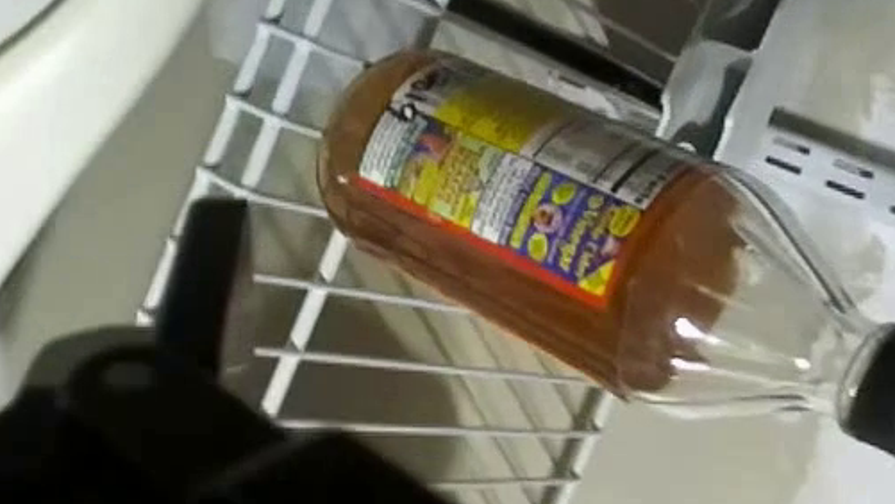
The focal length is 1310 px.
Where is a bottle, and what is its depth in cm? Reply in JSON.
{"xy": [620, 251], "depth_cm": 33.3}
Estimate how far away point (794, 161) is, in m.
0.608
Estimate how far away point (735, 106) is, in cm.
55.5
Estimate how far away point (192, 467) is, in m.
0.100
